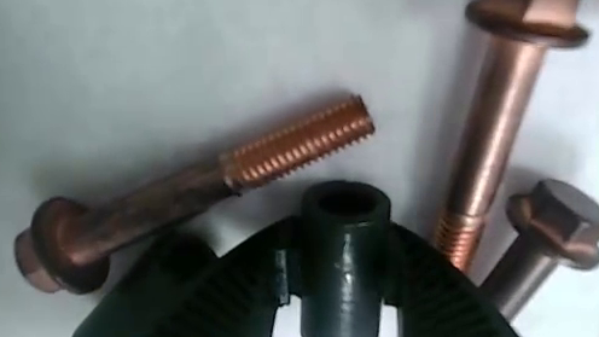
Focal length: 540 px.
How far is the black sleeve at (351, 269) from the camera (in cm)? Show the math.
True span ≈ 1.8 cm
Edge pixels: (300, 269), (385, 269)
Span in the image = 385 − 300 = 85 px
Distance = focal length × true span / span in the image = 540 × 1.8 / 85 = 11.4 cm
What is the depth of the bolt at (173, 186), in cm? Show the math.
True span ≈ 6.8 cm
Edge pixels: (22, 272), (335, 96)
Span in the image = √((335 − 22)² + (272 − 96)²) = 359 px
Distance = focal length × true span / span in the image = 540 × 6.8 / 359 = 10.2 cm
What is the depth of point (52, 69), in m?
0.103
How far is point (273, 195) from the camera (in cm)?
11.8
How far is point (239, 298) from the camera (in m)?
0.099
